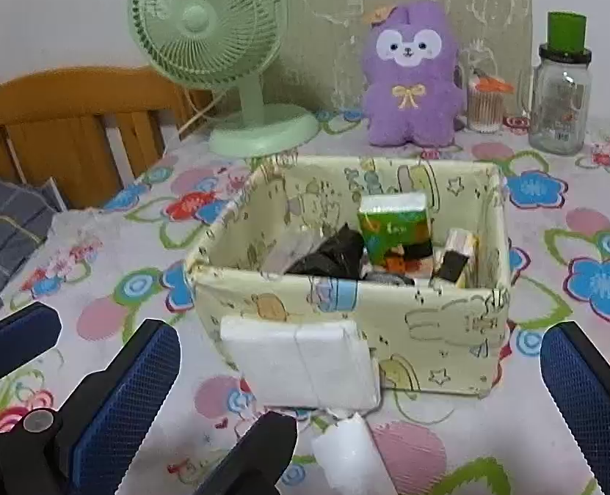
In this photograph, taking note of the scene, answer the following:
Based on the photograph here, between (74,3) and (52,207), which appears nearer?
(74,3)

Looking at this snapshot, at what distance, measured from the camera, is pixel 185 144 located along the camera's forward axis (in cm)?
71.1

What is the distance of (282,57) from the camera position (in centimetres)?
72.4

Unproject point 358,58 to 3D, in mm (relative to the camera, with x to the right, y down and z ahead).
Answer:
(83, -306, 685)

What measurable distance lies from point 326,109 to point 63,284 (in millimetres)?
514

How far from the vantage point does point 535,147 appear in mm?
549

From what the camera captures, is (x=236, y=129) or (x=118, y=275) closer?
(x=118, y=275)

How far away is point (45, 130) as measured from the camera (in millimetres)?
972

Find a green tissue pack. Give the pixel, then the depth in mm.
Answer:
[394, 226], 339 mm

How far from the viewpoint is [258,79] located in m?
0.639

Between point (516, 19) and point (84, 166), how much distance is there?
972 mm

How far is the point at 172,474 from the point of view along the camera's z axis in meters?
0.267

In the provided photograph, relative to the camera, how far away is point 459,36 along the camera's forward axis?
61.0 centimetres

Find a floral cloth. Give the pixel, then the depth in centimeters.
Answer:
(540, 466), 22.8 centimeters

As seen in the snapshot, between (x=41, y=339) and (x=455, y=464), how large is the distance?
0.767 feet

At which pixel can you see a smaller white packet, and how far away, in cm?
(367, 481), 23.5 cm

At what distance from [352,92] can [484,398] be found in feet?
1.890

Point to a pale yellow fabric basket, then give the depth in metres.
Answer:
(422, 320), 0.243 metres

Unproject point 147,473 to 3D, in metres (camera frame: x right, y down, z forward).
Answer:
(-0.110, 0.155, 0.268)

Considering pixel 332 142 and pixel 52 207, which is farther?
pixel 52 207

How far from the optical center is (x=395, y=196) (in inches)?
13.57
